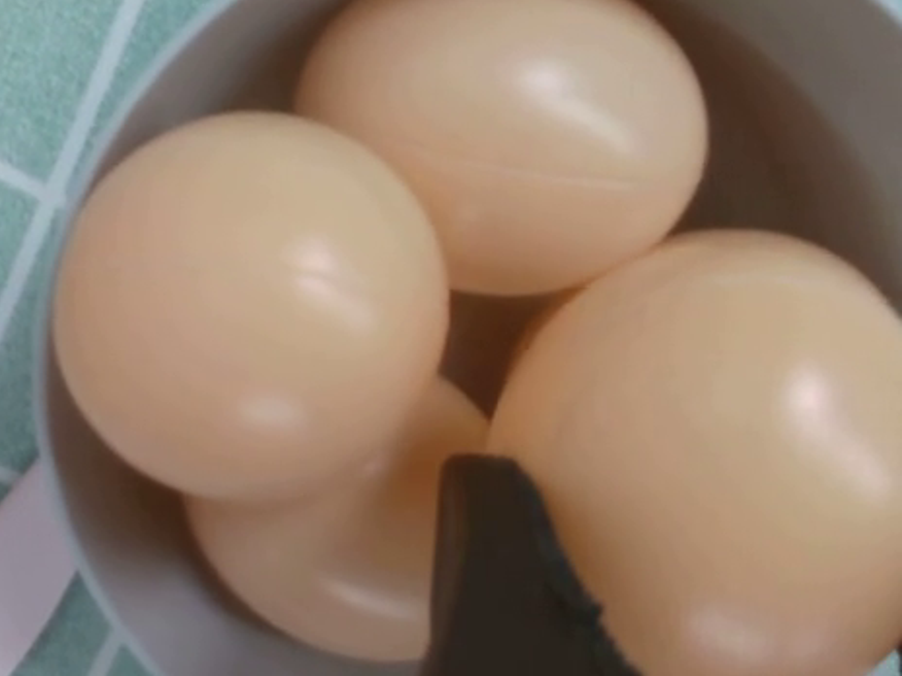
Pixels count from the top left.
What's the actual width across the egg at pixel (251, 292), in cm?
4.3 cm
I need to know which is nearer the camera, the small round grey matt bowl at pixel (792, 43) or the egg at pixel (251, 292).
the egg
